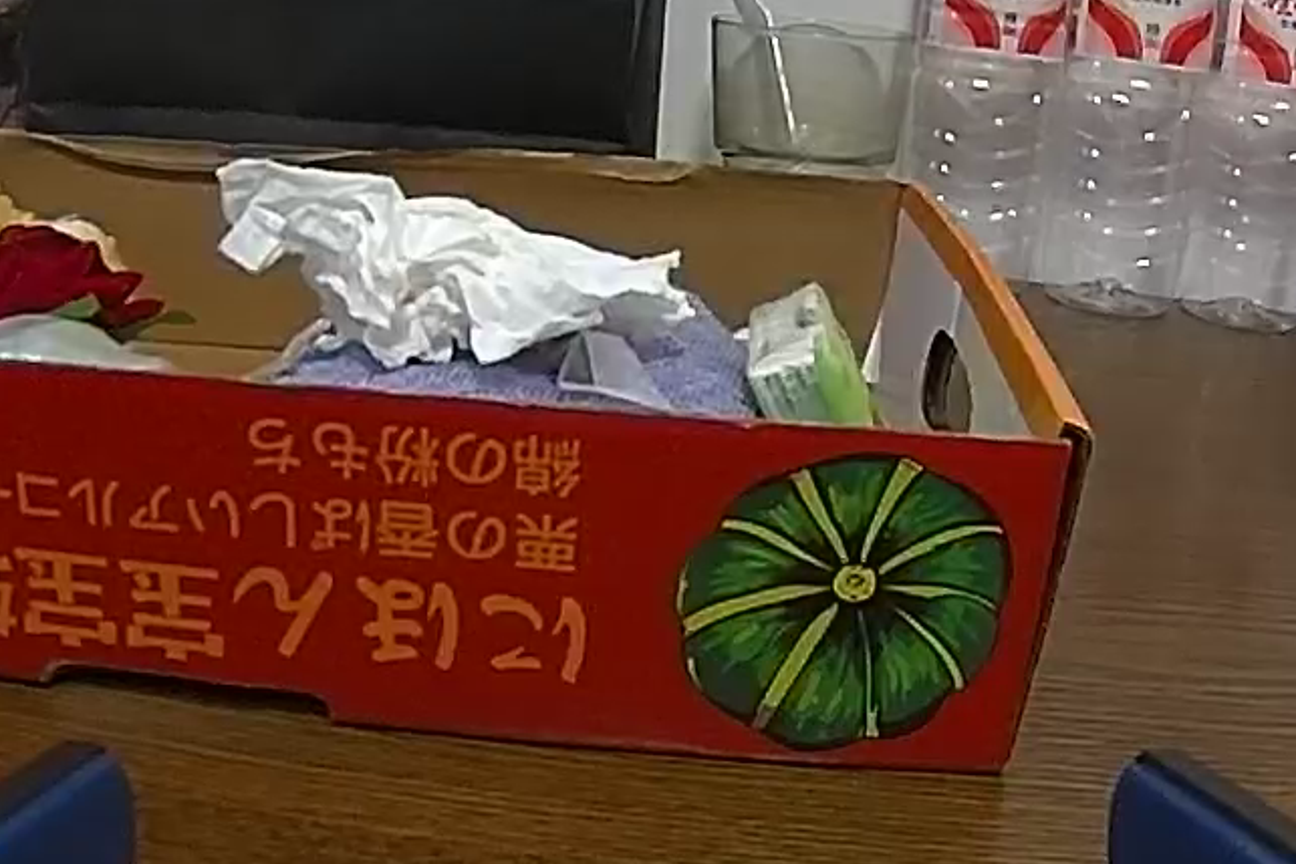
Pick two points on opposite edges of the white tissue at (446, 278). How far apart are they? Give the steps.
Actual size ≈ 3.6 cm
Edges: (425, 358), (467, 201)
Apparent size = √((467 - 425)² + (358 - 201)²) = 163 px
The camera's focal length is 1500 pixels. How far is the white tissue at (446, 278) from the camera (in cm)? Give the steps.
Depth = focal length · actual size / apparent size = 1500 · 3.6 / 163 = 33.1 cm
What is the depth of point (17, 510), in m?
0.268
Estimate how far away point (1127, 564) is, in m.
0.375
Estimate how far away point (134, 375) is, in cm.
25.5
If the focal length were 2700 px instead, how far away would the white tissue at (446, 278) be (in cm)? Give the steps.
Depth = focal length · actual size / apparent size = 2700 · 3.6 / 163 = 59.6 cm
